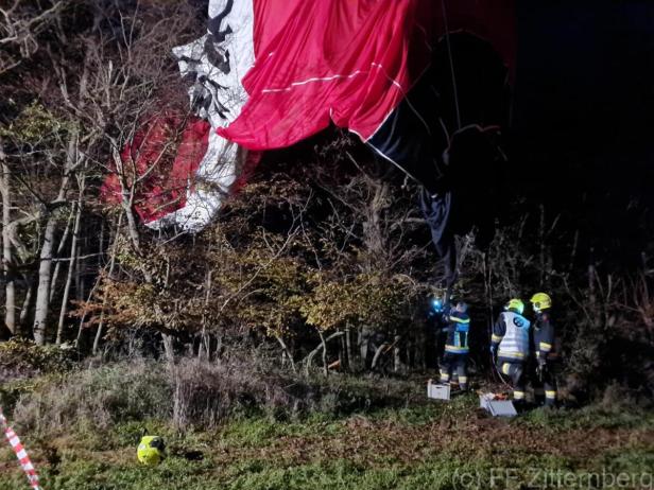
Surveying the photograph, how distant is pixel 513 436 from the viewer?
716 centimetres

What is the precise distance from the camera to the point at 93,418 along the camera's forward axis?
681cm

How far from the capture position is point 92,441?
6.29 m

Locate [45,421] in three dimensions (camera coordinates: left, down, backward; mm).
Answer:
(3243, 2034, -6660)

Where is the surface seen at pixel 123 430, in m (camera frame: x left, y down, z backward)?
(2.36, 2.15, -6.73)

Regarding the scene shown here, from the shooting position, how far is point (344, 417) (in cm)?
772

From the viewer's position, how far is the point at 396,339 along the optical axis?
12.1 m

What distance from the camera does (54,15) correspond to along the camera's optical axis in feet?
31.5

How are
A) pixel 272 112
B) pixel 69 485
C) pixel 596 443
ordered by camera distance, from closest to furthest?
pixel 69 485 → pixel 596 443 → pixel 272 112

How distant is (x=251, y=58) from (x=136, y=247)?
4652 mm

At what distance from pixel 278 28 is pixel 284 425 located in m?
7.31

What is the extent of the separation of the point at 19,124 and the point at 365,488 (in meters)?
9.44

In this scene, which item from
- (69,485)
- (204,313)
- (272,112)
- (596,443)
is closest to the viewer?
(69,485)

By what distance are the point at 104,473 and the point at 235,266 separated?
4613mm

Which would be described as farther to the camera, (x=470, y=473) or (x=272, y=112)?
(x=272, y=112)

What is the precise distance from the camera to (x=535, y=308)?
9266 mm

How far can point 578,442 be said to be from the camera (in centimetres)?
694

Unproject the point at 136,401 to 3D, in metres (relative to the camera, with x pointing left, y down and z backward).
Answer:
(2.43, 2.00, -7.39)

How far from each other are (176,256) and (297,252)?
2.54m

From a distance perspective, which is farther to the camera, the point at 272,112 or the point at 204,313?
the point at 272,112

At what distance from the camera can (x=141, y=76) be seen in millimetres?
10008

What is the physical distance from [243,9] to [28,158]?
5.19 metres

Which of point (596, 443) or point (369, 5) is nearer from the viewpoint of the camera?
point (596, 443)
